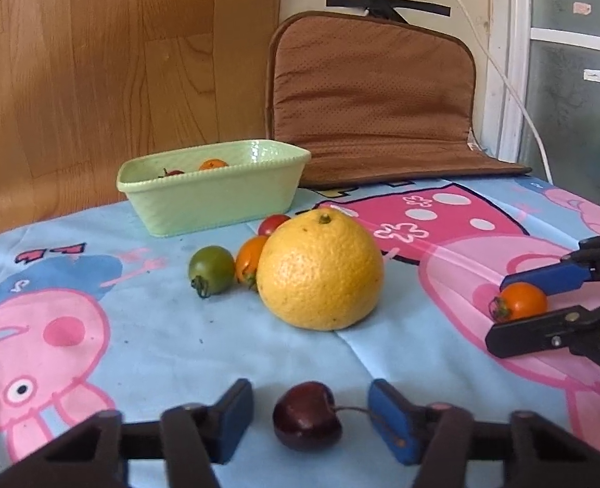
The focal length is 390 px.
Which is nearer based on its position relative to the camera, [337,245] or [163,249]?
[337,245]

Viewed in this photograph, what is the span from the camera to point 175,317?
217 millimetres

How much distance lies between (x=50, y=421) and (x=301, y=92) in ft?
1.614

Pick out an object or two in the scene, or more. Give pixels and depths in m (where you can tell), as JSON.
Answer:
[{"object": "large yellow orange", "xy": [320, 272], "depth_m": 0.178}, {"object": "green dish", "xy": [213, 200], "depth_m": 0.317}, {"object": "green tomato", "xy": [212, 263], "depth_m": 0.228}, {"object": "dark red cherry", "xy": [306, 414], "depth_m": 0.131}, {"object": "brown cushion", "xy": [373, 96], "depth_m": 0.556}, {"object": "orange tomato", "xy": [250, 259]}]

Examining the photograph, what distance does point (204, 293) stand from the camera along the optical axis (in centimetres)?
22.7

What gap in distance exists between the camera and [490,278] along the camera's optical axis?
24.5 cm

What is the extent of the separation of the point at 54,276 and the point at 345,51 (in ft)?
1.531

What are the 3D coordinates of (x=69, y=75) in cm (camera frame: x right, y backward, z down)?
(-28.8, -39.4, -22.2)

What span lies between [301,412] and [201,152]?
0.386 m

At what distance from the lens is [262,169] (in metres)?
0.317

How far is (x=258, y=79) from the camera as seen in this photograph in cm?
50.7

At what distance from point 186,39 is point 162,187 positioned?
26.8 cm

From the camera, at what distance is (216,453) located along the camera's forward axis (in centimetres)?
9.5

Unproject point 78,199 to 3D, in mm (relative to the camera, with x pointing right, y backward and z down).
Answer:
(-293, -454, -68)

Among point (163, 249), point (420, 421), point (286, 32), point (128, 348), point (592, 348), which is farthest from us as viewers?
point (286, 32)

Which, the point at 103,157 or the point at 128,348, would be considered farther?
the point at 103,157

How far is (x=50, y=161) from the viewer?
435 mm

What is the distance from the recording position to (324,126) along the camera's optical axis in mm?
549
